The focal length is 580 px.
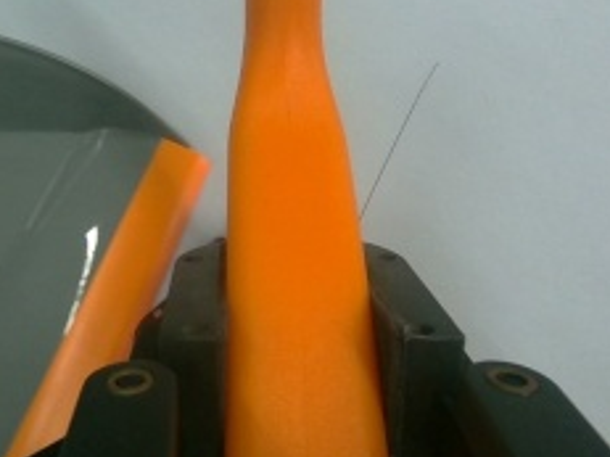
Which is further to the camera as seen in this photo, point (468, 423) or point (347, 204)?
point (347, 204)

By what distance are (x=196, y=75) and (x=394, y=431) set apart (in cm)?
15.6

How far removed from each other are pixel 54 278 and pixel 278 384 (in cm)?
10.0

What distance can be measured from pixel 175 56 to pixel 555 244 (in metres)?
0.14

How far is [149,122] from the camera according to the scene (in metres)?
0.18

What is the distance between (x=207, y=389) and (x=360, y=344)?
2.4 centimetres

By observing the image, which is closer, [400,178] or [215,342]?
[215,342]

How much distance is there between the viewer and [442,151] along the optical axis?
198mm

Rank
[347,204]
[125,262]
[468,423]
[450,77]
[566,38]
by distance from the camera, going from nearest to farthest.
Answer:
[468,423]
[347,204]
[125,262]
[450,77]
[566,38]

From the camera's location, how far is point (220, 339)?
7.8 centimetres

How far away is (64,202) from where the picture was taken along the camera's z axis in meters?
0.17

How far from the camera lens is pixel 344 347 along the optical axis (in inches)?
3.33

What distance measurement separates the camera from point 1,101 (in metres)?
0.17

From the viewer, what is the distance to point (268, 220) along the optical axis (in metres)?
0.10

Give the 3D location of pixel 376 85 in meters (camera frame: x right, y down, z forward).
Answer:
(0.024, -0.050, 0.210)

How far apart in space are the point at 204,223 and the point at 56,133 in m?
0.06

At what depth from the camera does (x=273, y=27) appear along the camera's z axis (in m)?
0.12

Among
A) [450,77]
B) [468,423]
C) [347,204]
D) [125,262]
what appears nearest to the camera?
[468,423]

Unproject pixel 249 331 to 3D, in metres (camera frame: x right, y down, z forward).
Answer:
(-0.008, 0.015, 0.085)

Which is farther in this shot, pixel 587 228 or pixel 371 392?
pixel 587 228

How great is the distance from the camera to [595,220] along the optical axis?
0.632ft

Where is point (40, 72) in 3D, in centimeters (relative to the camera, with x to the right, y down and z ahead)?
(-8.2, -4.8, 17.1)

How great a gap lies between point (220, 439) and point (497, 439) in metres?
0.04
